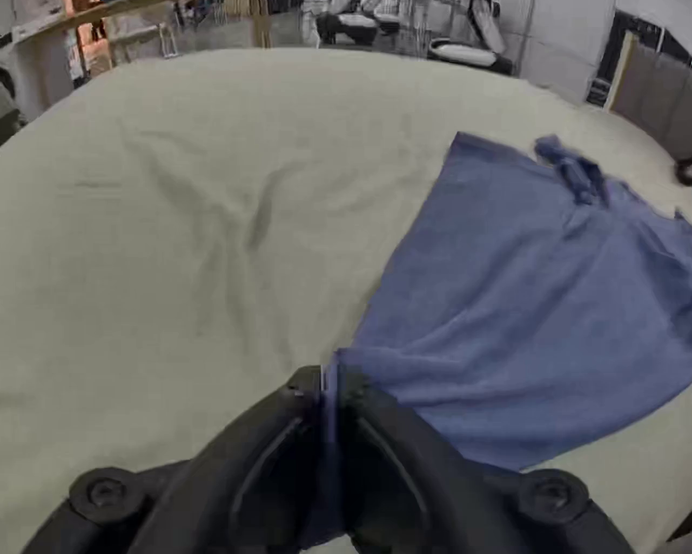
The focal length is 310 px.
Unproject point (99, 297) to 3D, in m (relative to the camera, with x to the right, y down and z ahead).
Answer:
(-0.185, 0.022, 0.184)

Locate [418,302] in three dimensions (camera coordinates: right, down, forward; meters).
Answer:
(0.048, 0.018, 0.203)

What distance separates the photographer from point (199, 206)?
0.830 feet

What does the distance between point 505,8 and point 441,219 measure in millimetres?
4001

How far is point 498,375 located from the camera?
17.1 cm

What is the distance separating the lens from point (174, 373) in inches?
6.38

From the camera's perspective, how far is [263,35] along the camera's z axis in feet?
4.096

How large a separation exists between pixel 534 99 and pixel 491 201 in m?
0.673

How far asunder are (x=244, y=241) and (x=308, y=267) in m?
0.057

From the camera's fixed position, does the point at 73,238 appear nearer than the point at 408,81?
Yes

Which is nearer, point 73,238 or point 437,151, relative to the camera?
point 73,238

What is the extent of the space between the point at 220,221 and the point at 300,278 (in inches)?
3.67

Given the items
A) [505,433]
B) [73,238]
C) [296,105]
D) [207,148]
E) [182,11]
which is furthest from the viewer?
[182,11]

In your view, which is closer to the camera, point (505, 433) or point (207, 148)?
point (505, 433)

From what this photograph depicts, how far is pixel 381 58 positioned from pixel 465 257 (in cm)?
79.6

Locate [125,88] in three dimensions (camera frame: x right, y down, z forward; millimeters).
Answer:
(-536, -439, 512)

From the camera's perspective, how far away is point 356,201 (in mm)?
273

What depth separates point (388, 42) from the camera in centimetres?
317.3

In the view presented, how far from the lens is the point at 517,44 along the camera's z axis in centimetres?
238.3

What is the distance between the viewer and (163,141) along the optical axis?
0.329 metres

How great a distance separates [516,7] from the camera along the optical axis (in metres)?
2.129

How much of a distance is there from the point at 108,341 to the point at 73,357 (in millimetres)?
32

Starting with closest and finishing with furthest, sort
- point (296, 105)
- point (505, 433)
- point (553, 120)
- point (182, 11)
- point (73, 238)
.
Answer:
1. point (505, 433)
2. point (73, 238)
3. point (296, 105)
4. point (553, 120)
5. point (182, 11)
